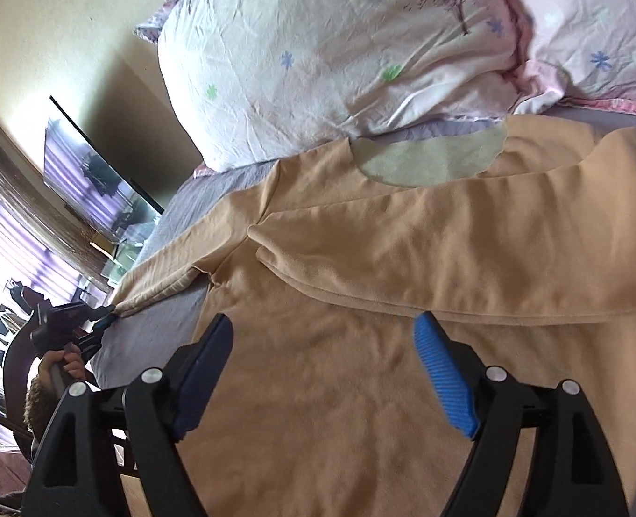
Which is the closer of the two, point [256, 437] or point [504, 233]? Point [504, 233].
Order point [382, 217] and point [547, 192] by distance to the camera: which is closest? Point [547, 192].
Point [424, 407] or point [444, 261]: which one is nearer the camera? Point [424, 407].
Estimate depth: point [175, 305]. Answer in centimetres. 37.3cm.
Measure point [444, 261] to point [382, 217], straight line. Answer in centimetres. 7.3cm.
So how far is point [547, 192] from point [504, 233] (centimetres)? 5.1cm.
Could you work out the distance between point [256, 437] and point [424, 407] (centimetres)? 14.4cm.
